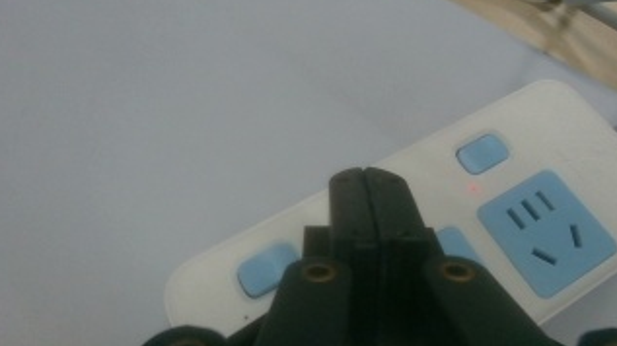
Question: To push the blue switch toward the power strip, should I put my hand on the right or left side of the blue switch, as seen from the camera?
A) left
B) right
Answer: A

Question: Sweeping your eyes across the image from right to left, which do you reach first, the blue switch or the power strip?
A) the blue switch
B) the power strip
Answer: B

